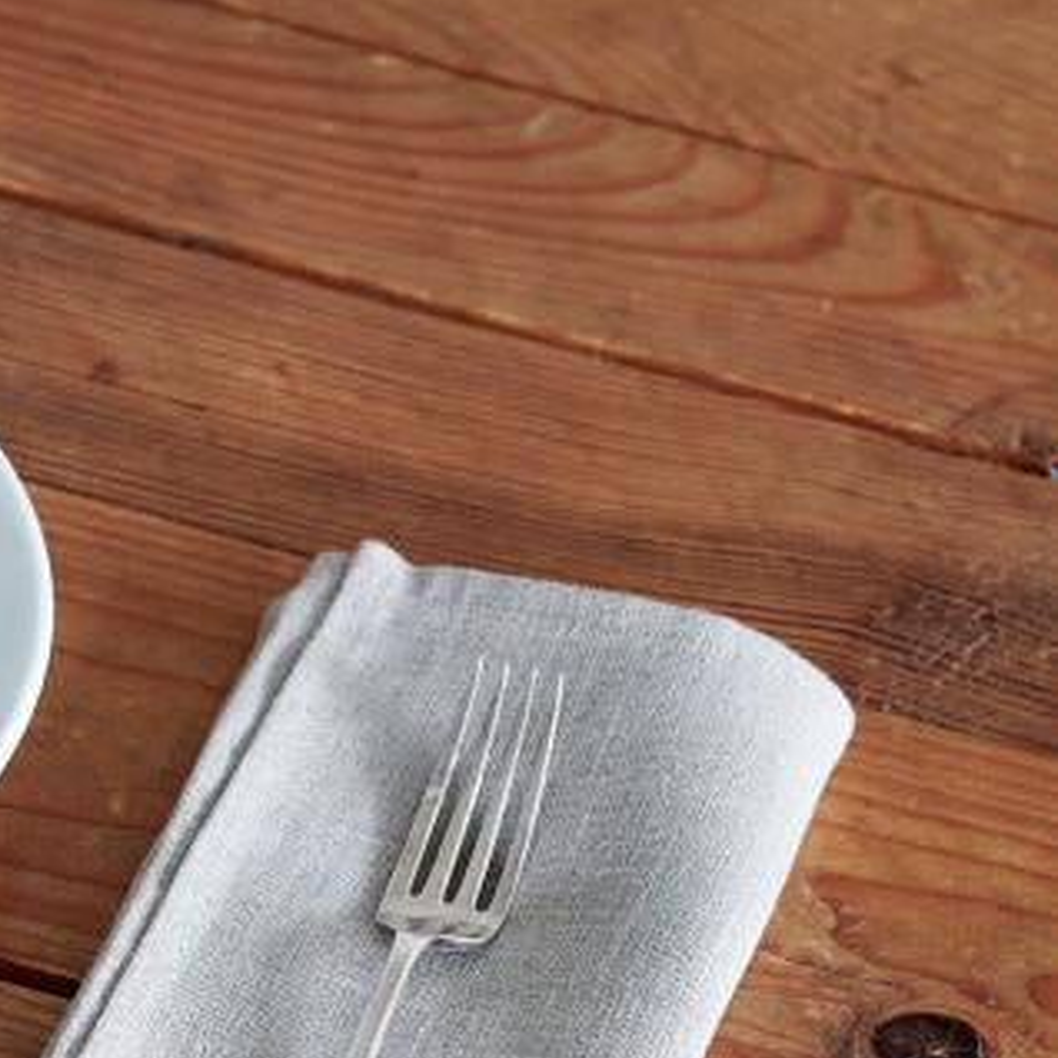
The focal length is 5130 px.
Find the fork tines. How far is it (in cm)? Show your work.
Location: (477, 810)
Edge pixels: (434, 926), (530, 673)
Apparent size = sqrt((530 - 434)^2 + (926 - 673)^2) = 271 px
Physical size: about 6.0 cm
Depth = focal length * physical size / apparent size = 5130 * 6.0 / 271 = 113.6 cm
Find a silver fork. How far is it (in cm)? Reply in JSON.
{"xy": [417, 923], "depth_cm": 111.6}
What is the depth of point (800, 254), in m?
1.341
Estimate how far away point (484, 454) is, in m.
1.263
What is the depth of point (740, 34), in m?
1.418
